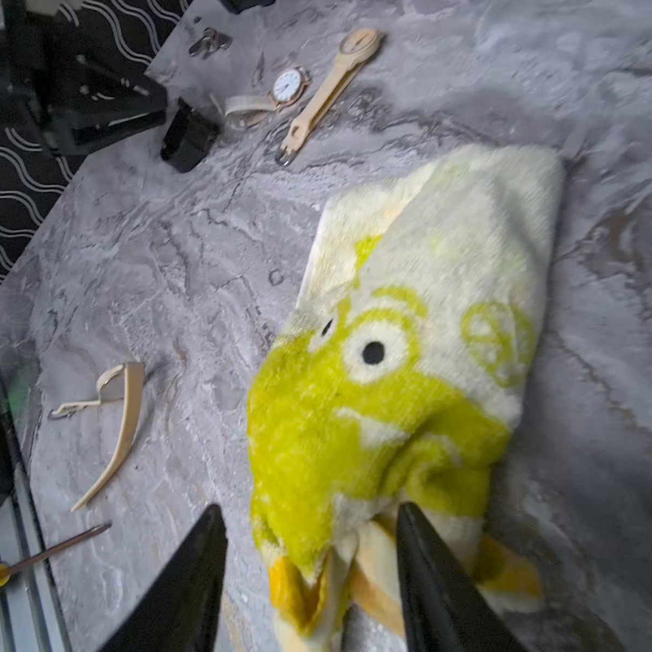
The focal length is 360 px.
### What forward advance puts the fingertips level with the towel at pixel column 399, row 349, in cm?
about 5.4cm

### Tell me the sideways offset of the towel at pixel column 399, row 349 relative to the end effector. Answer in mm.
31mm to the right

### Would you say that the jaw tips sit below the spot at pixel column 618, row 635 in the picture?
no

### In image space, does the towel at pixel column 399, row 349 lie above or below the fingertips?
above

